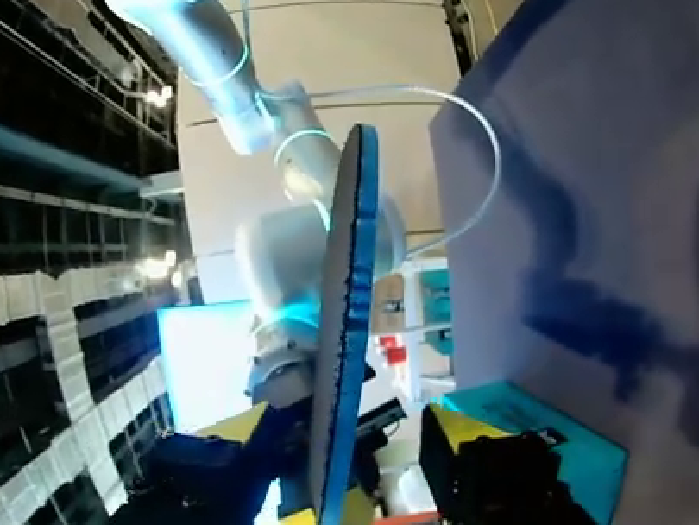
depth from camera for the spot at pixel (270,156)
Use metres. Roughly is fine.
around 2.1 metres

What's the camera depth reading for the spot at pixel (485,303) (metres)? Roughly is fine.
around 0.7 metres

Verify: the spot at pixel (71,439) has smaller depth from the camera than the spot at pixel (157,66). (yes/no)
yes

